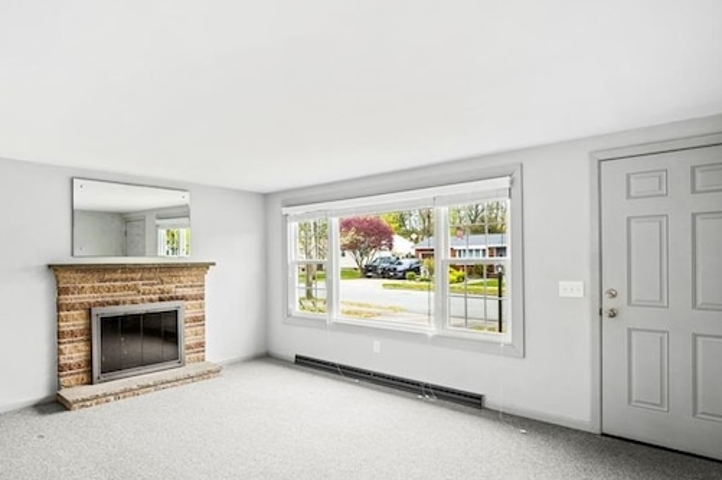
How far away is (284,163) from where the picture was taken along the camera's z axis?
4.36 meters

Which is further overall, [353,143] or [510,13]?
[353,143]

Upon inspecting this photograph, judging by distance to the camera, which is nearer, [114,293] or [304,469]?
[304,469]

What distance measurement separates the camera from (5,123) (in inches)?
120

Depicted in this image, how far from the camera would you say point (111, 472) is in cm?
282

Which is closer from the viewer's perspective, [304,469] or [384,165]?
[304,469]

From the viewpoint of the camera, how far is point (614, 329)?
3537 mm

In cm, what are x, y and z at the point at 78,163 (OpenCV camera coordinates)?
(-266, -72, 430)

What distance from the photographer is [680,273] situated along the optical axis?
3285 mm

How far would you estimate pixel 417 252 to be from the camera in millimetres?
4859

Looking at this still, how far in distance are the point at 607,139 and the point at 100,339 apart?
4869 mm

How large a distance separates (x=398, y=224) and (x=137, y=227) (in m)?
2.82

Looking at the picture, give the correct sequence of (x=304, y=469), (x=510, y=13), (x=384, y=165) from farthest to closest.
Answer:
1. (x=384, y=165)
2. (x=304, y=469)
3. (x=510, y=13)

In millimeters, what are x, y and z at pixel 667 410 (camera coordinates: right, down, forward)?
(2130, 1188, 3291)

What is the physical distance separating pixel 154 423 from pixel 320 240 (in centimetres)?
281

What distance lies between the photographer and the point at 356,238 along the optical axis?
17.9ft

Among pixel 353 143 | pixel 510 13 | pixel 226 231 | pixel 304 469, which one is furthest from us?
pixel 226 231

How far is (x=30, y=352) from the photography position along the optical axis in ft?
13.5

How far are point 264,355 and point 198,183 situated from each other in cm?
239

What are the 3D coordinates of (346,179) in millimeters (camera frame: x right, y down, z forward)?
(-170, -673, 5257)

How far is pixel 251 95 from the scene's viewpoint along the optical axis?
8.73 ft

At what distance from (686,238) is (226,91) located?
10.3 feet

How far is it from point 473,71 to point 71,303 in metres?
4.15
